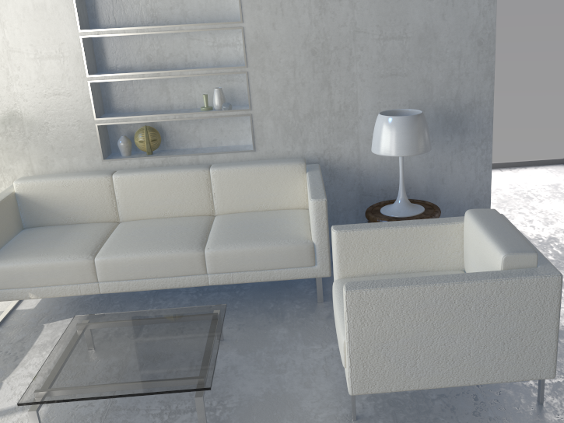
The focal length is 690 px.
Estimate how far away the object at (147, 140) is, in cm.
429.0
